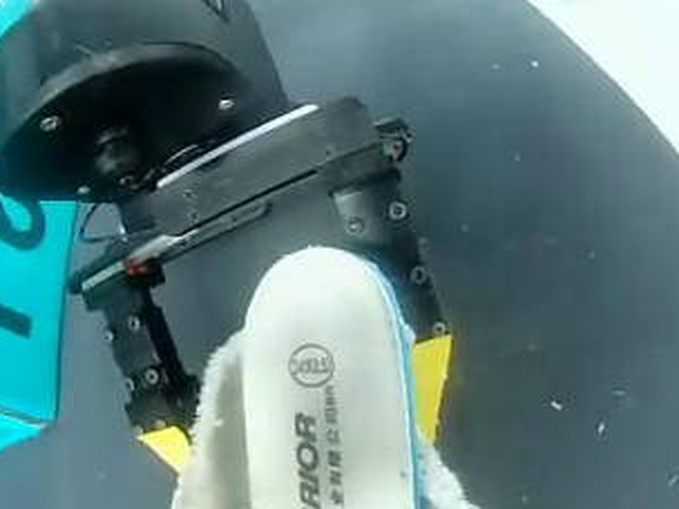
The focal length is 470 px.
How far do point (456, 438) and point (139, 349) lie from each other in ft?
0.39

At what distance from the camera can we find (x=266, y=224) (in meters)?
0.23

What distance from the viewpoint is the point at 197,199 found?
13.8 cm

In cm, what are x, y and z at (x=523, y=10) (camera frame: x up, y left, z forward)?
(16.4, -11.5, 26.0)

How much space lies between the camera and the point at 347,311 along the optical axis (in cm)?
11.9

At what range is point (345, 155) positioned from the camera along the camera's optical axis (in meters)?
0.14

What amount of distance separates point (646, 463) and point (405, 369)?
10.3 centimetres

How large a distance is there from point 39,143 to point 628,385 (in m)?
0.20

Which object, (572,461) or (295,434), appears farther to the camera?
(572,461)

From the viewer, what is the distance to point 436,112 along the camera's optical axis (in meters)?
0.23

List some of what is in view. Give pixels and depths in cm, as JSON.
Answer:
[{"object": "insole", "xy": [331, 476], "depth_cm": 10.5}]

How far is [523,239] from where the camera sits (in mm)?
185

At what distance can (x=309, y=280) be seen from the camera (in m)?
0.12

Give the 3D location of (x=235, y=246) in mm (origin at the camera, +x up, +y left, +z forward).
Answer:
(5, 51, 233)

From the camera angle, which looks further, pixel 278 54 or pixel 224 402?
pixel 278 54

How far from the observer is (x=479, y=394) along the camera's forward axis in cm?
16.2

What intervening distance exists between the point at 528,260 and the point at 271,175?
10.8 centimetres

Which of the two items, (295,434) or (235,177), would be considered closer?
(295,434)
